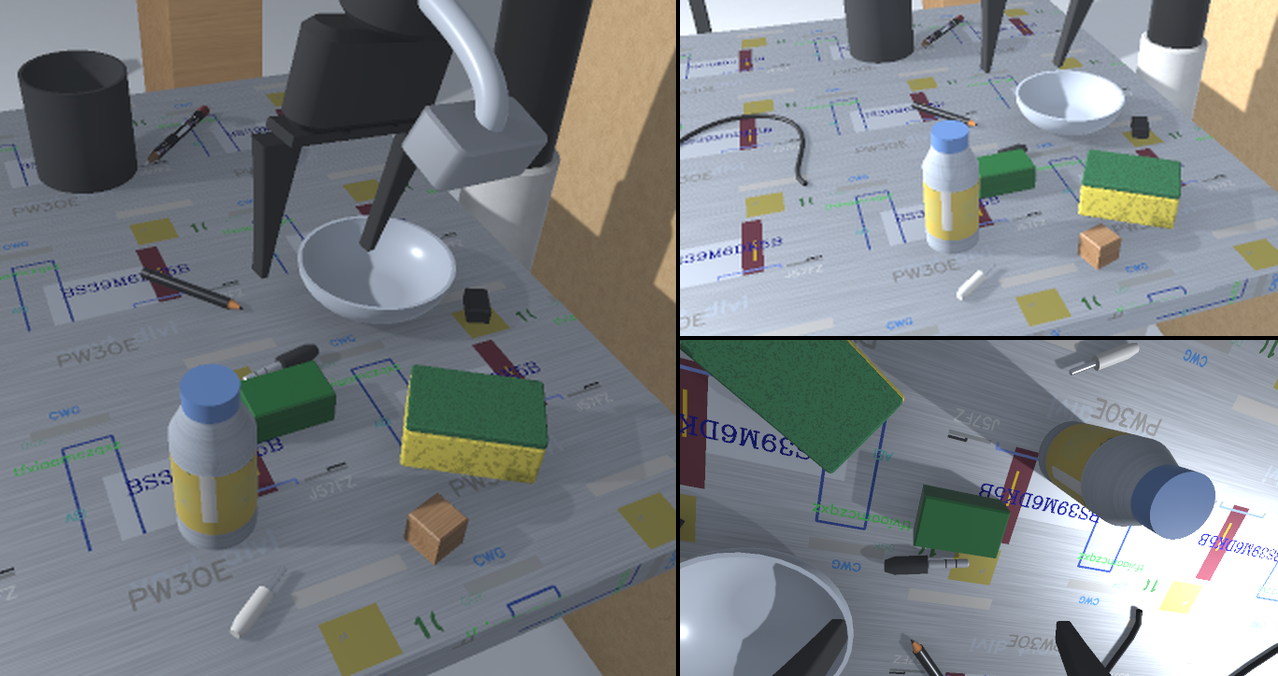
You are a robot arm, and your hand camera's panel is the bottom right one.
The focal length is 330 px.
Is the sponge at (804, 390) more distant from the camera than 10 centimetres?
Yep.
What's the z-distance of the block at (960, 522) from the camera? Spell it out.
Twenty-one centimetres.
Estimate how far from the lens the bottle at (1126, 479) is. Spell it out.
Fifteen centimetres.
